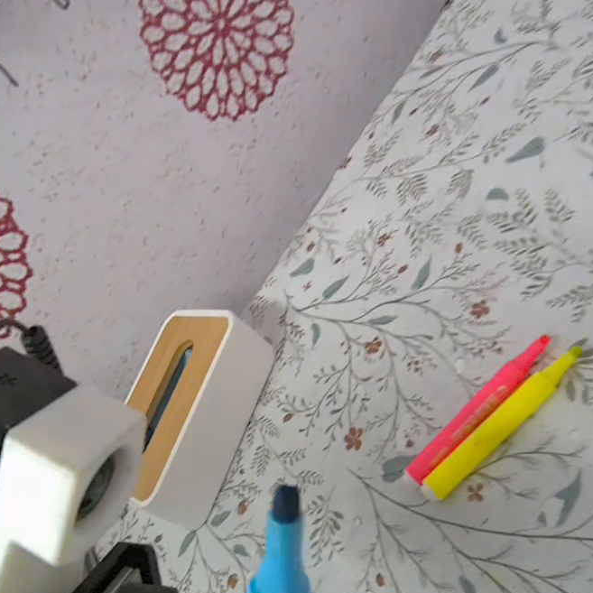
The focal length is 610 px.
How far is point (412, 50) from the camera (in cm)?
72.9
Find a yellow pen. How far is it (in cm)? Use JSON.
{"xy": [534, 392], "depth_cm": 35.8}
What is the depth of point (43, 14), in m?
0.539
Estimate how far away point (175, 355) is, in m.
0.583
